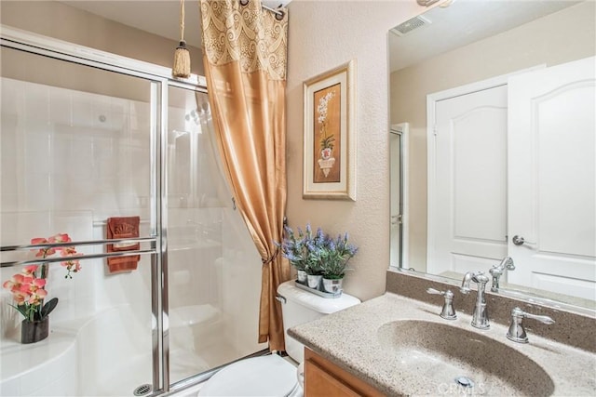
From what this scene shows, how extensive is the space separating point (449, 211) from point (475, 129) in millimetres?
293

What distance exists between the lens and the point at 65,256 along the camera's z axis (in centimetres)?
147

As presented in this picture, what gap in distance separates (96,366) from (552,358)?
7.23 ft

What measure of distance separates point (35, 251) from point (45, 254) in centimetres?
4

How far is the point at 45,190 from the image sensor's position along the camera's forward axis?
5.58 ft

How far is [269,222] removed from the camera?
1.58 metres

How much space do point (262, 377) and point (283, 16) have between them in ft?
6.17

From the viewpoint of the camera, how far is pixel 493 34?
936mm

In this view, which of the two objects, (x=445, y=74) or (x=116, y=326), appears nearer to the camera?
(x=445, y=74)

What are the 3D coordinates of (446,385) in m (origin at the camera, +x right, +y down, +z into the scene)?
(0.32, 0.40, 0.62)

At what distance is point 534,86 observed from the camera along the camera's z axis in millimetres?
848

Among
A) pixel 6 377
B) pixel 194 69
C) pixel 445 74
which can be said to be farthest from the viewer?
pixel 194 69

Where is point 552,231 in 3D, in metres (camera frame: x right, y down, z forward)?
(0.72, 0.09, 0.81)

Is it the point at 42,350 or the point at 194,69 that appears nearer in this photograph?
the point at 42,350

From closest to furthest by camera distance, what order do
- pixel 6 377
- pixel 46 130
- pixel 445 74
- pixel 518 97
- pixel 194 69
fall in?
pixel 518 97 → pixel 445 74 → pixel 6 377 → pixel 46 130 → pixel 194 69

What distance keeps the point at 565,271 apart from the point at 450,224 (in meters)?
0.33

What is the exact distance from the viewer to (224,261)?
2.06 m

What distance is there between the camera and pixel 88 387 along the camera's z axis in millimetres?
1657

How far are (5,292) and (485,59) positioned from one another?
2.39 m

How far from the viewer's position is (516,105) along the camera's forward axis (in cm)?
88

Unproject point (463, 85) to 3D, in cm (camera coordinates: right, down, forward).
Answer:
(58, -40, 100)

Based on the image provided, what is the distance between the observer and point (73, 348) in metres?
1.58
